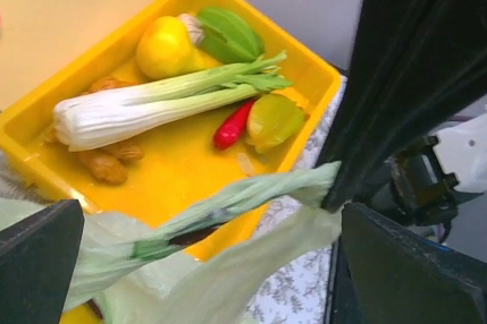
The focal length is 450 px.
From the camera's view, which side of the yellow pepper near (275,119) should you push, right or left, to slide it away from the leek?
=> Left
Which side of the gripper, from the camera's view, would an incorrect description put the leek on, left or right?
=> Right
